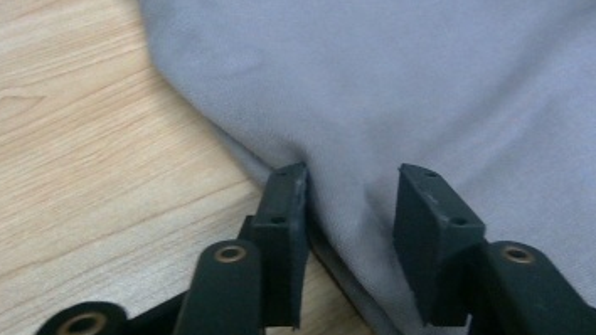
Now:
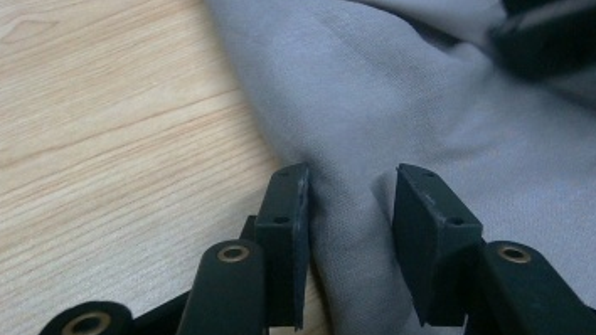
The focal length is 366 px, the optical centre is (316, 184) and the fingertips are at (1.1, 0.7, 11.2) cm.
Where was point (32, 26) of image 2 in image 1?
[15, 102]
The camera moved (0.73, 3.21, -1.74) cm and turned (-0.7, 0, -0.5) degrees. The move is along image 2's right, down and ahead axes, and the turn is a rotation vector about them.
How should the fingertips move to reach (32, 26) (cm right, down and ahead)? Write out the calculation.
Same point in image 1: (15, 102)
Lens distortion: small
With the camera's turn undone = (15, 102) rotated by (0.7, 0, 0.5) degrees = (15, 95)
Parallax in y = 95 - 26 = 69 px
Pixels from centre = 95 - 184 = -89 px
Depth = (focal length × move down - pixels from centre × move ahead) / parallax = (366 × 3.21 - (-89) × (-1.74)) / 69 = (1174.86 - 154.86) / 69 = 1020 / 69 = 14.8 cm
Right of the camera ≈ -11.6 cm
Down from the camera ≈ -6.5 cm
Offset = (right, down, depth) - fingertips = (-11.6, -6.5, 14.8) - (1.1, 0.7, 11.2) = (-12.7, -7.2, 3.6) cm
Between the fingers? no
